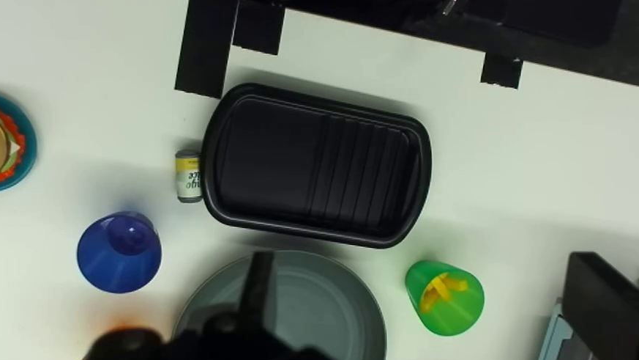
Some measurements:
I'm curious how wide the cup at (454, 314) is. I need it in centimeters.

9.5cm

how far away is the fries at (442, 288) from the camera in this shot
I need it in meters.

0.604m

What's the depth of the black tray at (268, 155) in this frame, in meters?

0.607m

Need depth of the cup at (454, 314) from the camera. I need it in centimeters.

59.8cm

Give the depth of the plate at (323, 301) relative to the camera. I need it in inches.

25.5in

